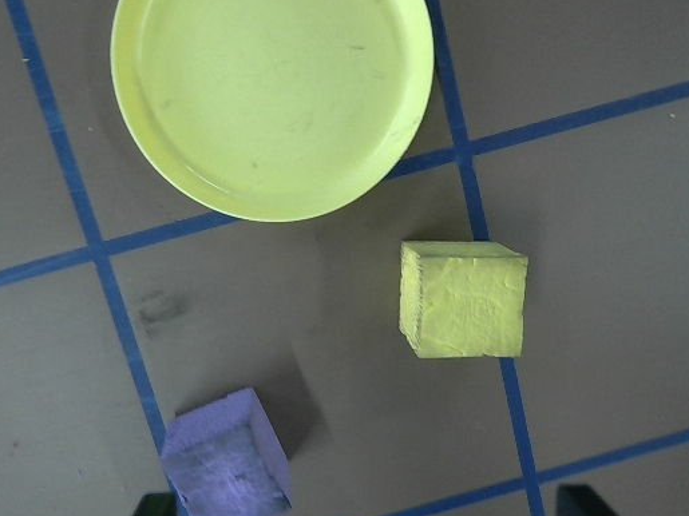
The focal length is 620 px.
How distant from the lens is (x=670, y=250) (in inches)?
16.52

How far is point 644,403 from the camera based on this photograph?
43.7cm

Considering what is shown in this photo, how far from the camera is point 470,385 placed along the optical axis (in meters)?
0.421

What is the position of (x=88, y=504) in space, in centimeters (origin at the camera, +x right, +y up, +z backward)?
(-17.2, -16.7, -40.6)

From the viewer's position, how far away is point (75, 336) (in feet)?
1.266

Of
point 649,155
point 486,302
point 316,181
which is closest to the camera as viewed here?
point 486,302

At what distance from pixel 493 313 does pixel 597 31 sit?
7.46 inches

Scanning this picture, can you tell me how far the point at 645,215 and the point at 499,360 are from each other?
0.134 meters

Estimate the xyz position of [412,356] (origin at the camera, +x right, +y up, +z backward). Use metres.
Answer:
(0.045, -0.066, -0.413)

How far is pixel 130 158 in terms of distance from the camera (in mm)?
372

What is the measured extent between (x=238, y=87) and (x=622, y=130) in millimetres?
243

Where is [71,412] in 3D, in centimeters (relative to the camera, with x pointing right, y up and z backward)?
(-17.8, -10.1, -39.4)

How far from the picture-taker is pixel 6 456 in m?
0.394

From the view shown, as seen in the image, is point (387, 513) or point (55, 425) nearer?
point (55, 425)

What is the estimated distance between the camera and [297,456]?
1.364 ft

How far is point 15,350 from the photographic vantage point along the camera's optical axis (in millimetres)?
383

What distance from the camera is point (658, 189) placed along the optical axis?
0.411 metres

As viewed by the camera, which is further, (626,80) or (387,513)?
(387,513)

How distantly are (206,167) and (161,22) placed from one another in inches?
3.41

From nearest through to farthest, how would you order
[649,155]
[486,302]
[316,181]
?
[486,302] → [316,181] → [649,155]

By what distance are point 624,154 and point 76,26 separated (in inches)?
13.58

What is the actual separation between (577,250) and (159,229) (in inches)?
10.61

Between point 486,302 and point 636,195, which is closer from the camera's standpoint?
point 486,302
